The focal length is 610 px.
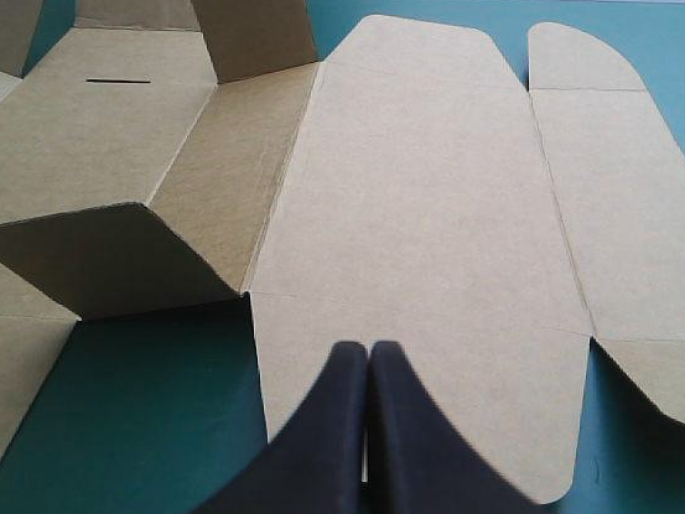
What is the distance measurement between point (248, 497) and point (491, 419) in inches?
9.05

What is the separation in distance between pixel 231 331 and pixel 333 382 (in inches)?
9.48

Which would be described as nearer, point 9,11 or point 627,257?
point 627,257

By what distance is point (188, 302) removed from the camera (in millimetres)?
335

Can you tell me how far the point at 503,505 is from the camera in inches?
2.71

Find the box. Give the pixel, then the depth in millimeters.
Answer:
(424, 203), 384 millimeters

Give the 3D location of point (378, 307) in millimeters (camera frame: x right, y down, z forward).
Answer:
(19, 27, 330)

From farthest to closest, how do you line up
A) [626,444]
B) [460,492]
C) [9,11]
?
[9,11]
[626,444]
[460,492]

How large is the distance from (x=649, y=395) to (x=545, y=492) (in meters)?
0.070

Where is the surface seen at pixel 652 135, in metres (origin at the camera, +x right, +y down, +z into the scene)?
(0.225, -0.088, 0.437)

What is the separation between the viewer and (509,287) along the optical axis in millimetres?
334

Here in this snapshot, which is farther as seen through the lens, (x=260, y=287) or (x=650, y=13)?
(x=650, y=13)

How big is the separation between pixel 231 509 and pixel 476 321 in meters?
0.264

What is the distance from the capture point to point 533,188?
0.391 meters

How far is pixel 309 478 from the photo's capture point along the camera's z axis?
0.075 m

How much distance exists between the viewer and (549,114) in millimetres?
455

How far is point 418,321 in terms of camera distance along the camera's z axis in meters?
0.323

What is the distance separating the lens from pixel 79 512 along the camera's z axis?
0.267 meters
